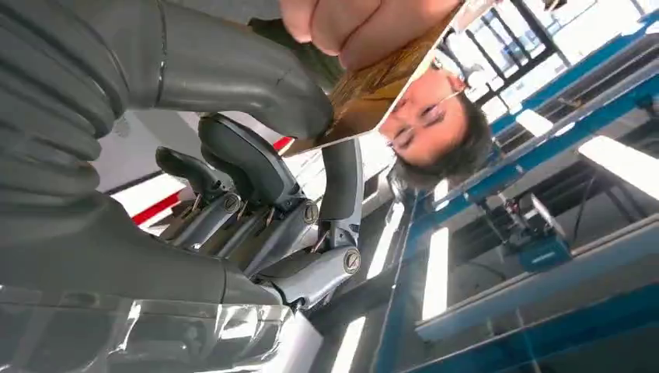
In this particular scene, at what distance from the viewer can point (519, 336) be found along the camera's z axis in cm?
203.6

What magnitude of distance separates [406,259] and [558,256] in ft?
5.630

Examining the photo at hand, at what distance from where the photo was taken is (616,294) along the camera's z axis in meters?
1.778

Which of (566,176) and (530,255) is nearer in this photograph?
(530,255)

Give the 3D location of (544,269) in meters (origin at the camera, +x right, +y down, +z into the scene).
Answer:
(1.187, 0.447, 1.852)

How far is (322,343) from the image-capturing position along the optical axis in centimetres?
353.1

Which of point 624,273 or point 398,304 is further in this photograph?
point 398,304

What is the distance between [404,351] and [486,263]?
1.023m

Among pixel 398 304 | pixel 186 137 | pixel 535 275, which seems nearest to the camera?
pixel 186 137

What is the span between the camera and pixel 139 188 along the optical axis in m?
3.000

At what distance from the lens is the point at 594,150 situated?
271.0 cm

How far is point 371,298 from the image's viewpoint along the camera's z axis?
11.073 ft

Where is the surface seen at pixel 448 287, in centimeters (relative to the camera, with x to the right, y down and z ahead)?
(98.0, 81.8, 278.8)

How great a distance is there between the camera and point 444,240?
3.245m

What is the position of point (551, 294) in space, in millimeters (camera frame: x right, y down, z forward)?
(1298, 619, 1957)

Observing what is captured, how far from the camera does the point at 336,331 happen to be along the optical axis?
11.367 ft

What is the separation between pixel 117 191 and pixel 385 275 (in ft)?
8.671

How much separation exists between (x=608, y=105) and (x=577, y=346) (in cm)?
243.9

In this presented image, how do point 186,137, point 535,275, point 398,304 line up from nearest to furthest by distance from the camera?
point 186,137 → point 535,275 → point 398,304

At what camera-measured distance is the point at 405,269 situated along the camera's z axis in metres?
3.187

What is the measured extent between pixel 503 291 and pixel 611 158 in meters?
1.410

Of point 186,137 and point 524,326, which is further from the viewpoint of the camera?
point 524,326

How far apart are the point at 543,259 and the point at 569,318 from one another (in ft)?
1.392
